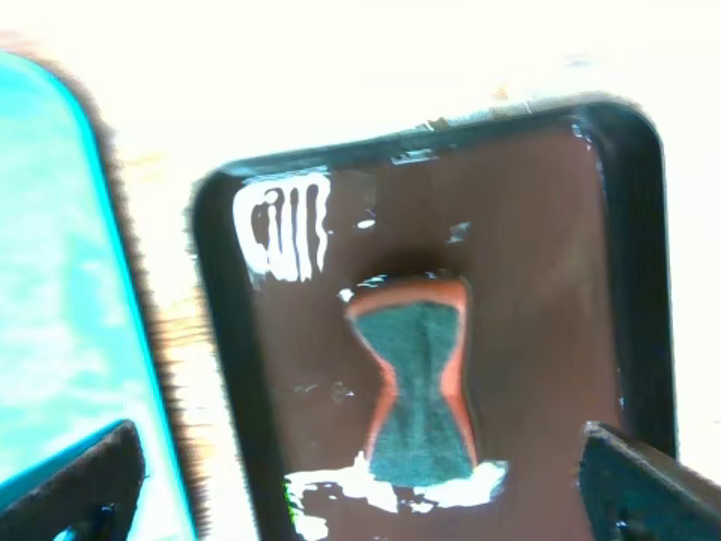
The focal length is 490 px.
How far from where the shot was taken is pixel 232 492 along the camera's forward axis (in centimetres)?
26.6

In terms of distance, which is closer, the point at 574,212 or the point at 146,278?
the point at 574,212

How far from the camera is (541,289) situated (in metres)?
0.229

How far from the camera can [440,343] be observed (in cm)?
21.0

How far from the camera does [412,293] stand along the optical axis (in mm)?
209

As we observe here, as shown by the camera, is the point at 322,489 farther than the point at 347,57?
Yes

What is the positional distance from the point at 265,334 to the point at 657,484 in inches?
7.65

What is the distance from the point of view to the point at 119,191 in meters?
0.239

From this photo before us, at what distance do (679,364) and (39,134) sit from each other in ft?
1.078

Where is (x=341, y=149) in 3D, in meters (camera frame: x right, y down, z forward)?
(-0.008, -0.054, 0.218)

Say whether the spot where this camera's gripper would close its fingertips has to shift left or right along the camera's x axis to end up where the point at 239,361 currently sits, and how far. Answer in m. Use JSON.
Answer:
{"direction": "left", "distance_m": 0.056}

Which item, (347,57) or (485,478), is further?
(485,478)

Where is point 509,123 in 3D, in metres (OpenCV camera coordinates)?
(0.064, -0.063, 0.207)

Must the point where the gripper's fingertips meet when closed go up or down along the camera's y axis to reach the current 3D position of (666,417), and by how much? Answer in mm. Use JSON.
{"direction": "down", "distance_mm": 28}

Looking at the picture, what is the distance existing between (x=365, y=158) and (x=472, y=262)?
2.72 inches

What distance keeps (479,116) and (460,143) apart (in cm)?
1.6

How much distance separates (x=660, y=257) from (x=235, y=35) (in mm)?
206

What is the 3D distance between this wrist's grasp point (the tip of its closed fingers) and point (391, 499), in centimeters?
18.2

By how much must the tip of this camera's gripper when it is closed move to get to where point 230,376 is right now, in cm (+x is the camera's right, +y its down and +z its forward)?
(-5.8, 1.3, 12.5)

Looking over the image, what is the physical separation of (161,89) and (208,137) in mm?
31

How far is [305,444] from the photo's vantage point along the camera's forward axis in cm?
25.3

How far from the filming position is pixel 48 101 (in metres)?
0.228

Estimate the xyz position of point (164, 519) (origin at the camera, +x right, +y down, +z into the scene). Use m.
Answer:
(-0.108, 0.137, 0.266)

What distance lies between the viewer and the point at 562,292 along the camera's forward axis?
229mm

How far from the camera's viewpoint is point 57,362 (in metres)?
0.256
